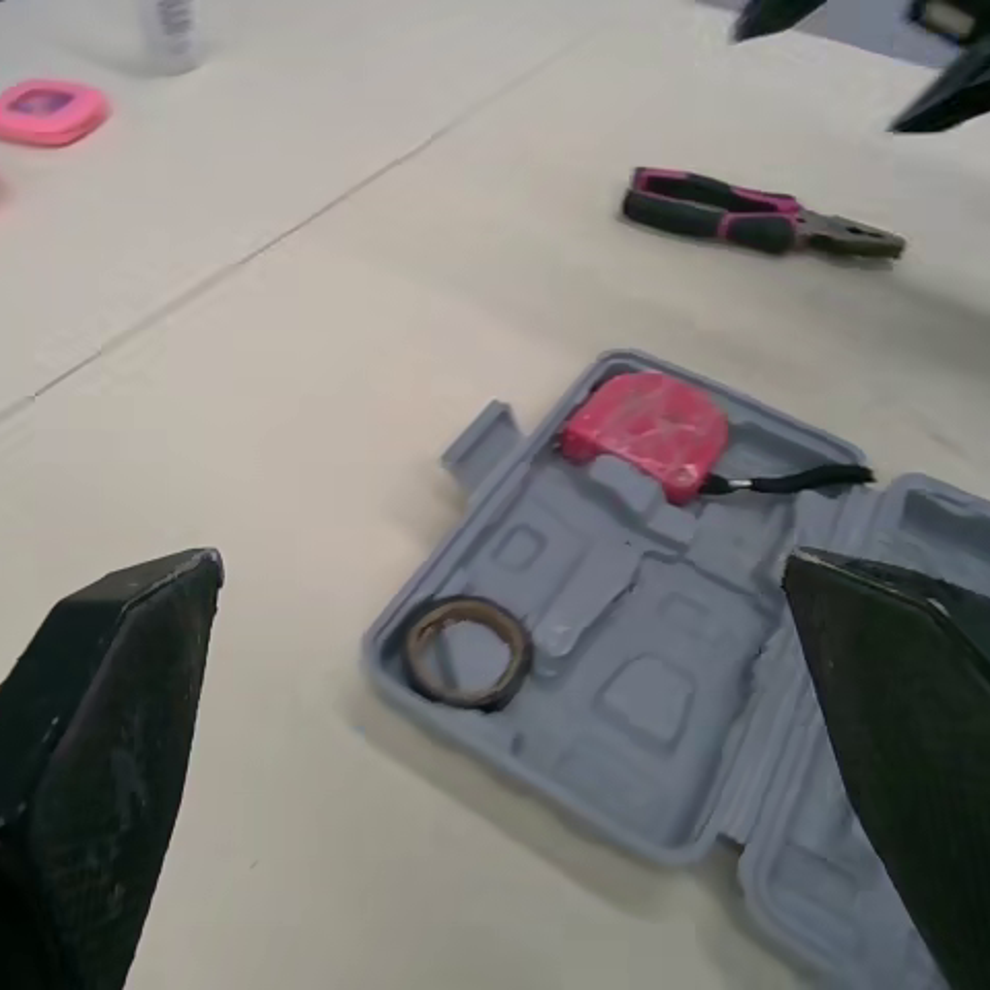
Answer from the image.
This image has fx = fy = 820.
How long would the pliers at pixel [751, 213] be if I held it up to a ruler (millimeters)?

153

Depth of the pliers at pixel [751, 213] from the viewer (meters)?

0.450

